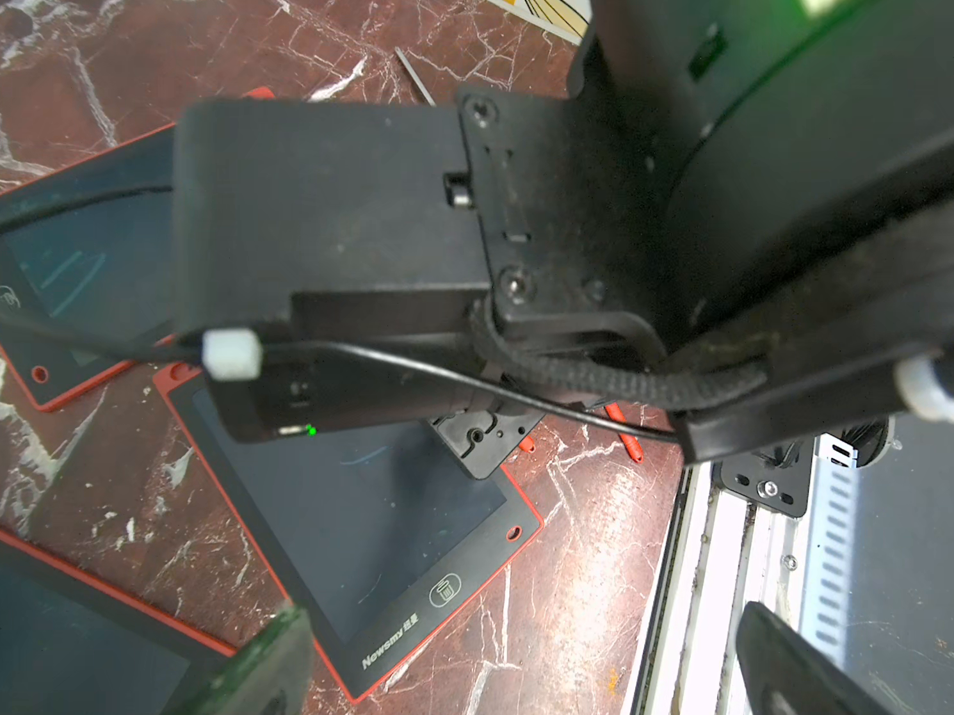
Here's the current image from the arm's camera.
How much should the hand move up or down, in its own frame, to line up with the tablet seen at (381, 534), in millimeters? 114 millimeters down.
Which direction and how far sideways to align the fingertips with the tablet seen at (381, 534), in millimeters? 88 millimeters left.
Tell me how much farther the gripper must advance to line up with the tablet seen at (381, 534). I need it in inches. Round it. Approximately 5 inches.
